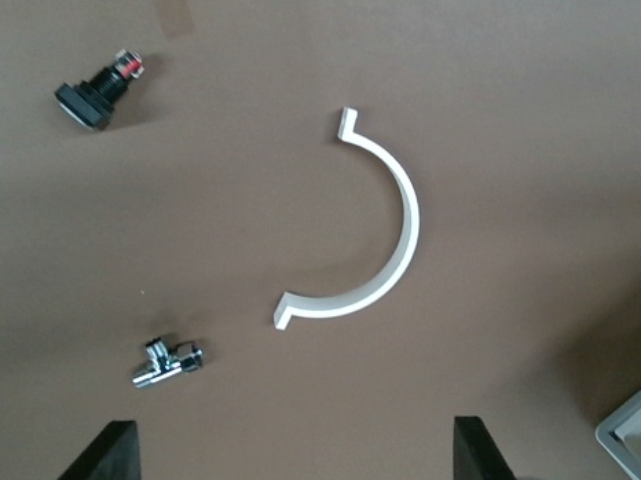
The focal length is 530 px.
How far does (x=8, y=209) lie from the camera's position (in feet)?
1.382

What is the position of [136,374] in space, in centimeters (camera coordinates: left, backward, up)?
(16.0, -47.0, -11.7)

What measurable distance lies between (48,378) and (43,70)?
0.843 feet

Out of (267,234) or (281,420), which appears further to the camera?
(281,420)

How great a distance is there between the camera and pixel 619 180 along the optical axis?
0.478 m

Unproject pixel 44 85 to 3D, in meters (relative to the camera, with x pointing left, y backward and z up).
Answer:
(0.206, -0.398, 0.115)

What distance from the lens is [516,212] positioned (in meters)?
0.474

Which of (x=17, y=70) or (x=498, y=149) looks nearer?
(x=17, y=70)

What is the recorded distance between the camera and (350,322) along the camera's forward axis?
0.485 meters

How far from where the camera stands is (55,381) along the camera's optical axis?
467 millimetres

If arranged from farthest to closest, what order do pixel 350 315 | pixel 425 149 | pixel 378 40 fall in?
1. pixel 350 315
2. pixel 425 149
3. pixel 378 40

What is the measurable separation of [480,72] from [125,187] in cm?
30.4

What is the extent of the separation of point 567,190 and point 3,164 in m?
0.471

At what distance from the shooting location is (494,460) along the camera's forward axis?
0.123 m

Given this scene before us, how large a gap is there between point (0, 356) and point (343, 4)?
40.4 cm

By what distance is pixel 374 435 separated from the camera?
524 mm

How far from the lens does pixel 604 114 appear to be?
45.8 cm

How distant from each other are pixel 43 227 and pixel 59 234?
0.013 metres

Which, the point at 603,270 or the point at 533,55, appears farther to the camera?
the point at 603,270

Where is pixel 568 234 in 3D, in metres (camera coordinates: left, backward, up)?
(-0.230, -0.487, 0.005)

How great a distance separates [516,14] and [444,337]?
0.290 meters

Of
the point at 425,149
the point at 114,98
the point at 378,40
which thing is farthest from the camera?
the point at 425,149

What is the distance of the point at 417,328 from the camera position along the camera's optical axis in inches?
19.53
